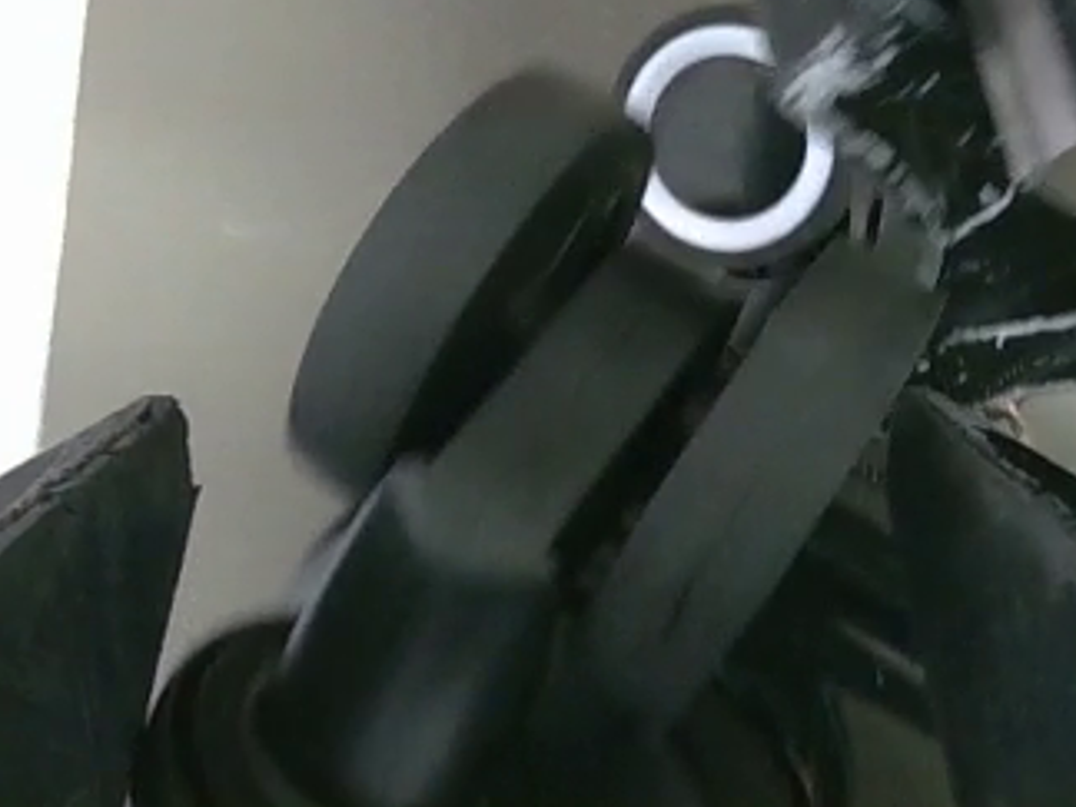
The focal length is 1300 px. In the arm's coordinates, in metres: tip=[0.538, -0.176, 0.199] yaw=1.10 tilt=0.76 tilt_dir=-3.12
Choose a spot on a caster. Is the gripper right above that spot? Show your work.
Caster: at (449, 273)
Where the gripper would land: (540, 408)
Error right in the image ≈ -0.008 m
Error up in the image ≈ 0.017 m
Image right, in the arm's axes = (cos(yaw), sin(yaw)) = (cos(1.10), sin(1.10)) = (0.454, 0.891)
Image up, in the arm's axes = (-sin(yaw), cos(yaw)) = (-0.891, 0.454)
Move = error right · image right + error up · image up = -0.008 · (0.454, 0.891) + 0.017 · (-0.891, 0.454) = (-0.019, 0.001) m
New position = tip + move = (0.538, -0.176) + (-0.019, 0.001) = (0.519, -0.175) m
Length of the move = √((-0.019)² + 0.001²) = 0.019 m
Lined up (within 0.02 m)? 0.019 < 0.02, so yes
